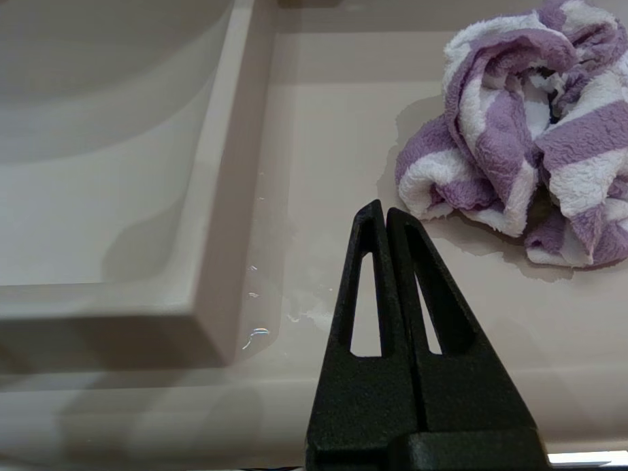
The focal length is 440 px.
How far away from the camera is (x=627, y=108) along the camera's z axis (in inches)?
8.20

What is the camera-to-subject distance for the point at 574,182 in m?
0.204

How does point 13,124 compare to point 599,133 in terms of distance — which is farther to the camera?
point 13,124

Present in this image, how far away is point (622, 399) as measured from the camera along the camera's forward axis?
0.618 feet

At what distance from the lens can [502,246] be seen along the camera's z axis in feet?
0.802

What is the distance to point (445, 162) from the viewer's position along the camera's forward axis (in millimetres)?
236

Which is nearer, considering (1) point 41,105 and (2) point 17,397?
(2) point 17,397

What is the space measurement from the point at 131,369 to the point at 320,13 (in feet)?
1.107

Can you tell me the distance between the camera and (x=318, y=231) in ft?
0.880

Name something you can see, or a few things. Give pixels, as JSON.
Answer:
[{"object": "towel", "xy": [532, 134]}]

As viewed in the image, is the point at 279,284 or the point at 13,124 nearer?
the point at 279,284

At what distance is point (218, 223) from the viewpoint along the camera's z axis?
227 mm

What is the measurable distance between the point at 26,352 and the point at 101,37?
0.310 m

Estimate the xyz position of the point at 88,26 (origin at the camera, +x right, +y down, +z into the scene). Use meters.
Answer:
(-0.197, -0.184, 0.407)

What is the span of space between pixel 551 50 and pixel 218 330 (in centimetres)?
22.1

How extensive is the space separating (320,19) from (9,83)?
301mm

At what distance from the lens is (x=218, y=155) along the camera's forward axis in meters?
0.241

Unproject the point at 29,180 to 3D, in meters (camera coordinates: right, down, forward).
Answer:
(-0.235, -0.046, 0.387)
